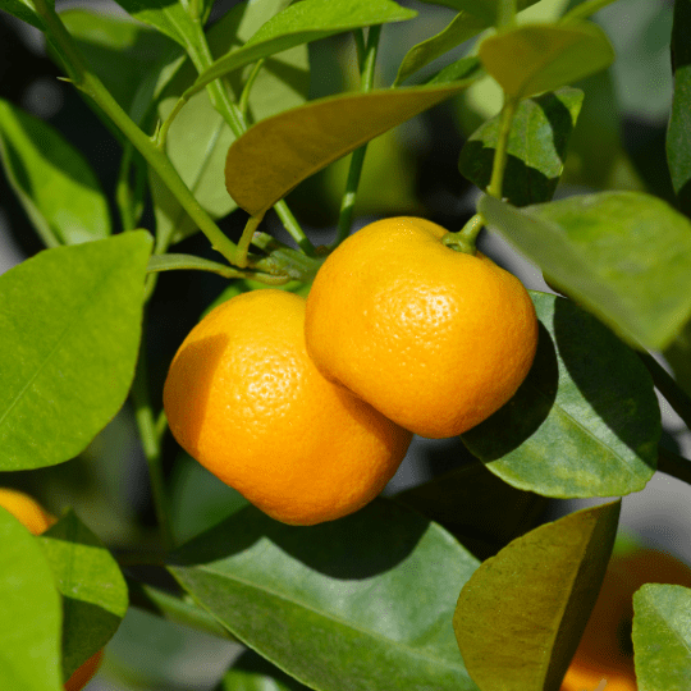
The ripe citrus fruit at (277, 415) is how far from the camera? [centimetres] I'd estimate 19.1 cm.
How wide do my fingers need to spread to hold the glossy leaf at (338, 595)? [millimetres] Around 38 mm, I'd say.
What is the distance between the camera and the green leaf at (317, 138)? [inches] About 6.6 in.
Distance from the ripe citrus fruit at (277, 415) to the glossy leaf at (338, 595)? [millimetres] approx 49 mm
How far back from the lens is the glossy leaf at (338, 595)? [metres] About 0.220 m from the camera.
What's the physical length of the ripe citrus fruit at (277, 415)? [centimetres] Estimated 4.3 cm.
